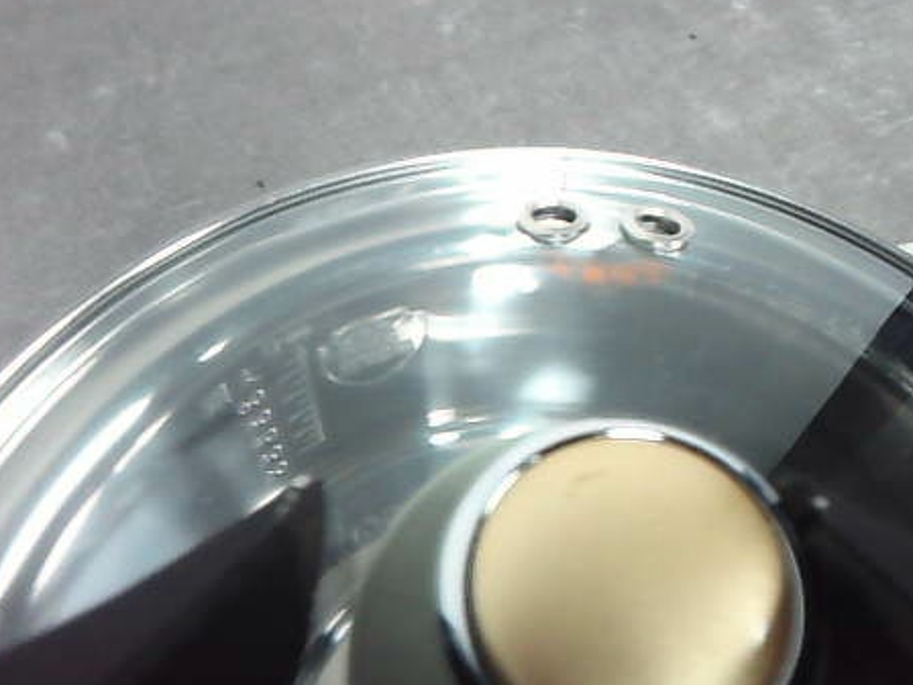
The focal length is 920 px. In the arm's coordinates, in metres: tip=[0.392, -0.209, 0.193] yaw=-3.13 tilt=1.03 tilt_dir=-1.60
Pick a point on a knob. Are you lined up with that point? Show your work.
Knob: at (632, 602)
Going straight down, the gripper lands at: (548, 506)
Error right in the image ~ 0.009 m
Error up in the image ~ -0.020 m
Image right, in the arm's axes = (cos(yaw), sin(yaw)) = (cos(-3.13), sin(-3.13)) = (-1.000, -0.012)
Image up, in the arm's axes = (-sin(yaw), cos(yaw)) = (0.012, -1.000)
Move = error right * image right + error up * image up = 0.009 * (-1.000, -0.012) + (-0.020) * (0.012, -1.000) = (-0.009, 0.020) m
Goal = tip + move = (0.392, -0.209) + (-0.009, 0.020) = (0.383, -0.189) m
Distance to move = sqrt((-0.009)**2 + 0.020**2) = 0.022 m
Lined up (within 0.02 m)? 0.022 >= 0.02, so no
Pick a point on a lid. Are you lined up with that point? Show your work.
Lid: at (392, 378)
Going straight down, the gripper lands at: (548, 506)
Error right in the image ~ -0.031 m
Error up in the image ~ 0.059 m
Image right, in the arm's axes = (cos(yaw), sin(yaw)) = (cos(-3.13), sin(-3.13)) = (-1.000, -0.012)
Image up, in the arm's axes = (-sin(yaw), cos(yaw)) = (0.012, -1.000)
Move = error right * image right + error up * image up = -0.031 * (-1.000, -0.012) + 0.059 * (0.012, -1.000) = (0.032, -0.059) m
Goal = tip + move = (0.392, -0.209) + (0.032, -0.059) = (0.424, -0.268) m
Distance to move = sqrt(0.032**2 + (-0.059)**2) = 0.067 m
Lined up (within 0.02 m)? 0.067 >= 0.02, so no
